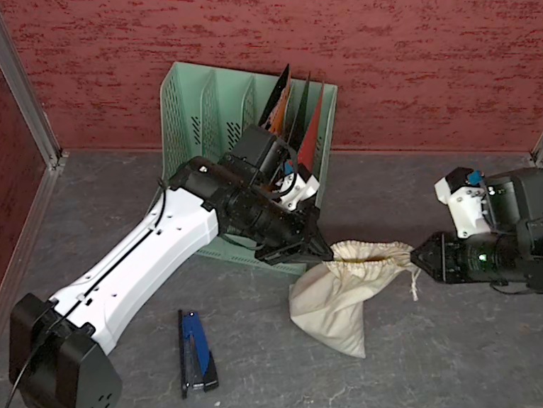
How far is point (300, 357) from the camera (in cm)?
92.3
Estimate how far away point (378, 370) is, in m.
0.904
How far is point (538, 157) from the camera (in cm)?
125.5
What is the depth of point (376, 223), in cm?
111.8
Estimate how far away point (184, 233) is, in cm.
53.0
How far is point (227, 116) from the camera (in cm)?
107.5
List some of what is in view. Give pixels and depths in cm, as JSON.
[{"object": "green perforated file organizer", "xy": [191, 117], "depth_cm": 110.7}, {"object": "orange folder", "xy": [277, 119], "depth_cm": 85.0}, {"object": "black folder", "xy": [263, 123], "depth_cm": 84.9}, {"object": "blue black stapler", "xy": [197, 365], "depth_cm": 88.3}]
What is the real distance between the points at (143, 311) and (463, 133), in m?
0.830
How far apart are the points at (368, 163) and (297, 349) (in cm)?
50.3
